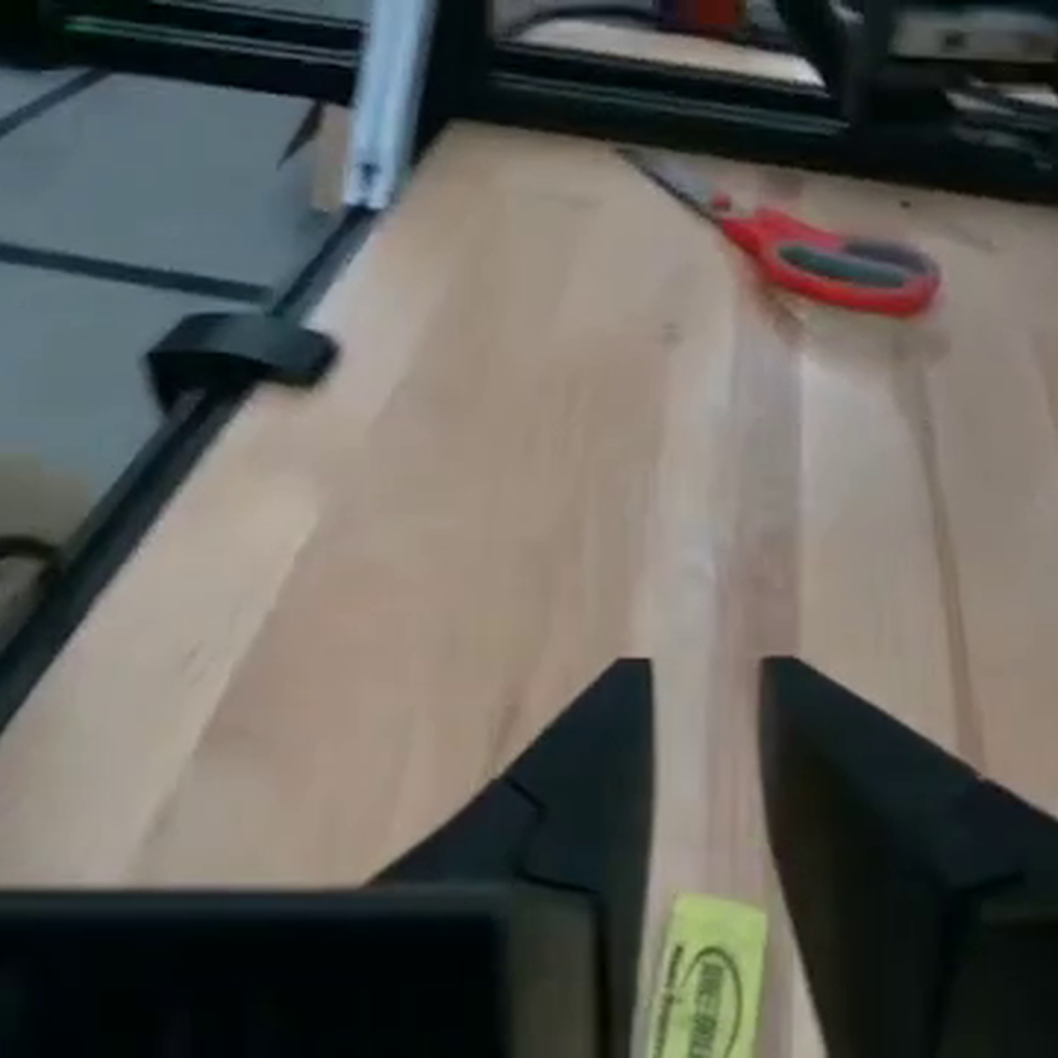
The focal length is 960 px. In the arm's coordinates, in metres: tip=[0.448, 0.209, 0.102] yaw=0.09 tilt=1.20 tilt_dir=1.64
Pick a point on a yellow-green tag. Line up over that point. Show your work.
Yellow-green tag: at (700, 985)
Spot straight below the gripper: (632, 1053)
Error right in the image ≈ 0.014 m
Error up in the image ≈ 0.013 m
Image right, in the arm's axes = (cos(yaw), sin(yaw)) = (cos(0.09), sin(0.09)) = (0.996, 0.090)
Image up, in the arm's axes = (-sin(yaw), cos(yaw)) = (-0.090, 0.996)
Move = error right · image right + error up · image up = 0.014 · (0.996, 0.090) + 0.013 · (-0.090, 0.996) = (0.013, 0.014) m
Goal = tip + move = (0.448, 0.209) + (0.013, 0.014) = (0.461, 0.223) m
Length of the move = √(0.013² + 0.014²) = 0.019 m
Lined up before the move (within 0.02 m)? 0.019 < 0.02, so yes
